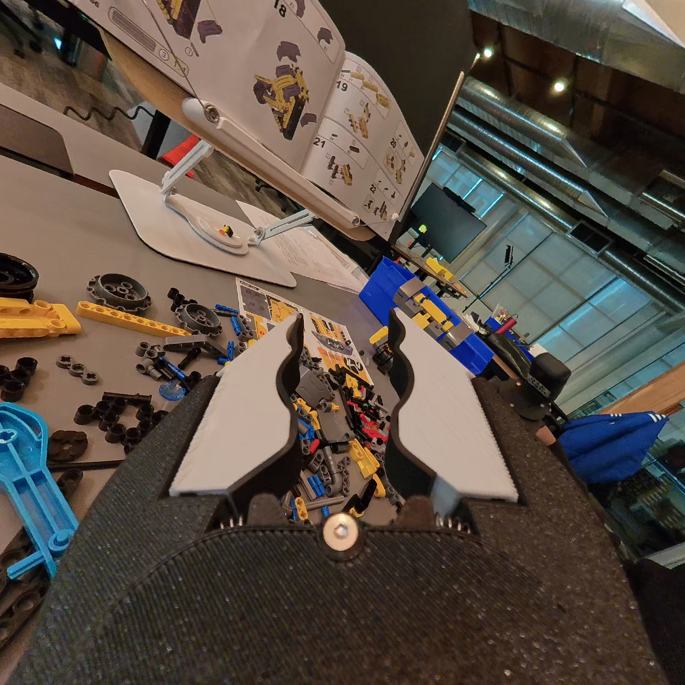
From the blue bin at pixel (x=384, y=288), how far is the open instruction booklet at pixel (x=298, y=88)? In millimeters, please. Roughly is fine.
390
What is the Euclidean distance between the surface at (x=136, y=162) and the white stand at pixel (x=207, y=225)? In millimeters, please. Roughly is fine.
153
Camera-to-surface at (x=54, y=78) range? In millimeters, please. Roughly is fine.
2230
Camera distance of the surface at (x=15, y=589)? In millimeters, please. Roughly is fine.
107
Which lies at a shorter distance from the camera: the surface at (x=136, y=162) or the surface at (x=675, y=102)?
surface at (x=136, y=162)
